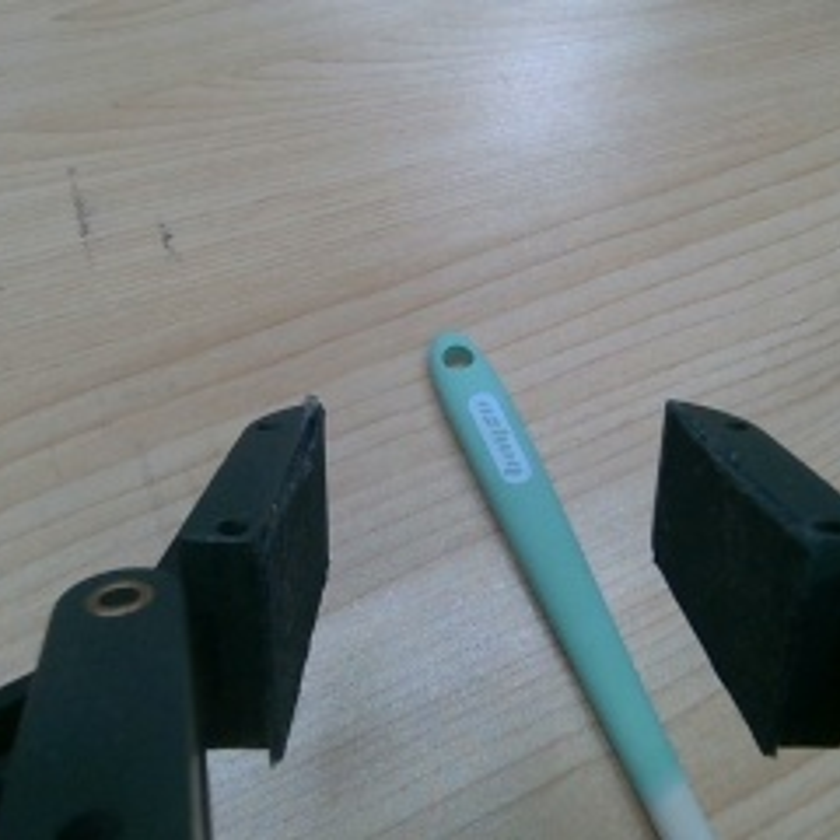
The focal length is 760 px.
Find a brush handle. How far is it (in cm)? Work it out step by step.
Pixel: (537, 526)
Edges: (535, 607), (592, 580)
Span in the image = √((592 − 535)² + (607 − 580)²) = 63 px
Actual span ≈ 1.3 cm
Depth = focal length × actual span ÷ span in the image = 760 × 1.3 ÷ 63 = 15.7 cm
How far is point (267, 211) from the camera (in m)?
0.21
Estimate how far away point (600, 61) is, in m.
0.25
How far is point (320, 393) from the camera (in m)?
0.18
